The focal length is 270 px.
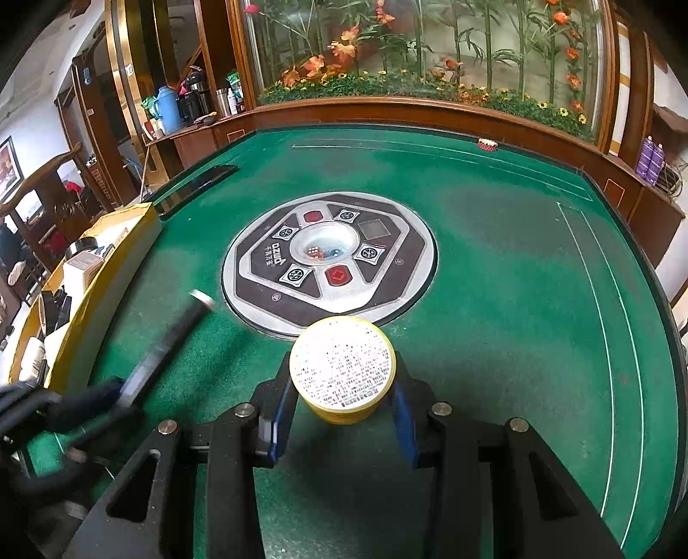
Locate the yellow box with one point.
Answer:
(99, 284)

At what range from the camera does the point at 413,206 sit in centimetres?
26.4

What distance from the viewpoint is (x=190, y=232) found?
279 mm

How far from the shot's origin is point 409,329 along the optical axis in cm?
16.7

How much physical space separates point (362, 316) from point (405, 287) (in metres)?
0.04

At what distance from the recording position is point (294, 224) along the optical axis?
0.26 m

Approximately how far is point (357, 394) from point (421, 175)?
1.021ft

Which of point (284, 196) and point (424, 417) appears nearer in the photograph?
point (424, 417)

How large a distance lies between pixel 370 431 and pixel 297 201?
250 millimetres

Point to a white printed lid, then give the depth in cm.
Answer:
(342, 366), 9.6 cm

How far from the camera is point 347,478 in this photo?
0.361ft

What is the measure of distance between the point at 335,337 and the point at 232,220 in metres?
0.24

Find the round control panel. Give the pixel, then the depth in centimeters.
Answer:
(329, 258), 21.9 centimeters

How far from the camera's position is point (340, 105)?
1.00m

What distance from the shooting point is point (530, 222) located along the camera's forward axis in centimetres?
23.6

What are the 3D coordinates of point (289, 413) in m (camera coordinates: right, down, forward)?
(-0.019, 0.044, 0.086)

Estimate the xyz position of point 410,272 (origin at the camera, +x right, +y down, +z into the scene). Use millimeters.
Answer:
(52, -13, 200)

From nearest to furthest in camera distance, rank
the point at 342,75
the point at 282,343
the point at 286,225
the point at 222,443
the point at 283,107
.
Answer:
the point at 222,443 < the point at 282,343 < the point at 286,225 < the point at 342,75 < the point at 283,107

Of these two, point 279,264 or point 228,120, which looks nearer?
point 279,264

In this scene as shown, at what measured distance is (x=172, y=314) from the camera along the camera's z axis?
0.19 meters
